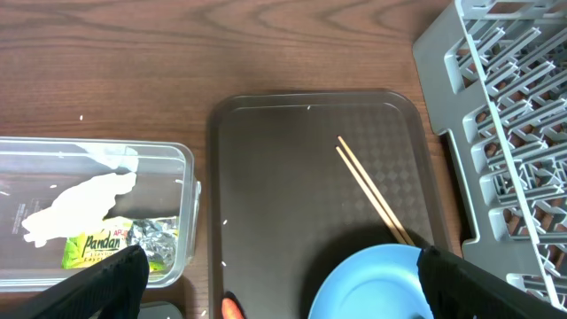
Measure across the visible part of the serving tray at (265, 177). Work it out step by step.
Physical span: about 30.2 cm
Edges: (212, 208), (440, 200)
Span in the image = sqrt((440 - 212)^2 + (208 - 200)^2) = 228 px
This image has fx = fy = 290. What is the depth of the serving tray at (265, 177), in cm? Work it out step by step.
Distance from the camera = focal length * physical span / span in the image = 290 * 30.2 / 228 = 38.4 cm
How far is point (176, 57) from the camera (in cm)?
42.3
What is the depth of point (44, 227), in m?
0.314
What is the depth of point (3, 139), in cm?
27.4
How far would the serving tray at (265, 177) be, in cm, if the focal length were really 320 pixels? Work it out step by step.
Distance from the camera = focal length * physical span / span in the image = 320 * 30.2 / 228 = 42.4 cm
